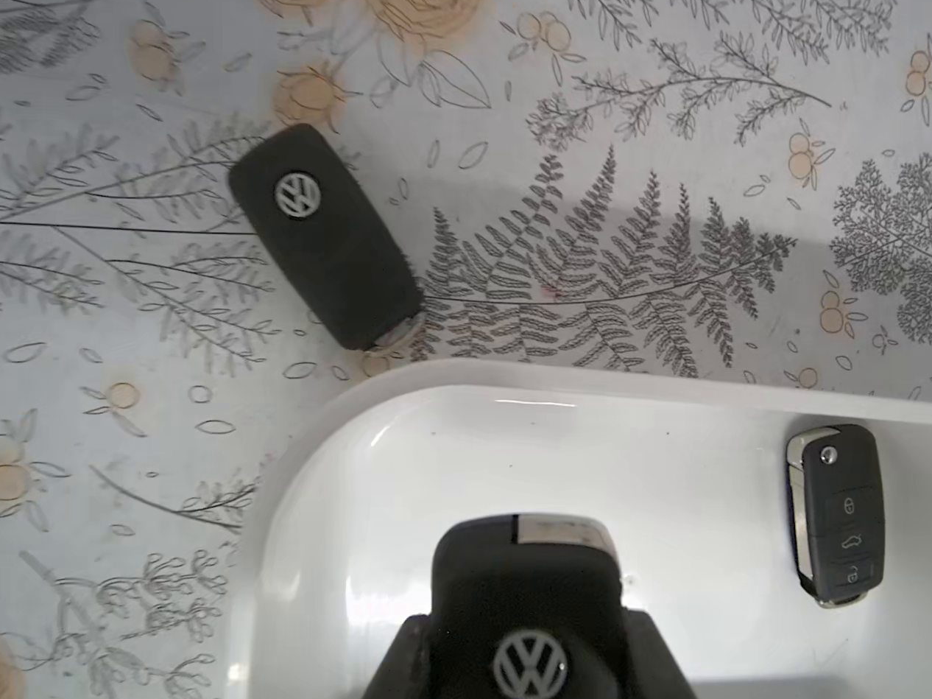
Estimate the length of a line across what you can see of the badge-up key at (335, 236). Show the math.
True size ~ 3.4 cm
Edges: (281, 272), (376, 209)
Apparent size = sqrt((376 - 281)**2 + (272 - 209)**2) = 114 px
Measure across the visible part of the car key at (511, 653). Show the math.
True size ~ 3.1 cm
Edges: (430, 656), (625, 649)
Apparent size = sqrt((625 - 430)**2 + (656 - 649)**2) = 195 px
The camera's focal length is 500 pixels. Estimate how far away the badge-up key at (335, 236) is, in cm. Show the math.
Depth = focal length * true size / apparent size = 500 * 3.4 / 114 = 14.9 cm
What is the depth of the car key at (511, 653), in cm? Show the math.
Depth = focal length * true size / apparent size = 500 * 3.1 / 195 = 7.9 cm
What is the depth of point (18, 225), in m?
0.151
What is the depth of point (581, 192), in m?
0.182
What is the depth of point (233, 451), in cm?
16.8
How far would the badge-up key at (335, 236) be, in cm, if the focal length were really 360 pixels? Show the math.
Depth = focal length * true size / apparent size = 360 * 3.4 / 114 = 10.7 cm
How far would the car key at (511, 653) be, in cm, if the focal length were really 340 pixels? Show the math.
Depth = focal length * true size / apparent size = 340 * 3.1 / 195 = 5.4 cm
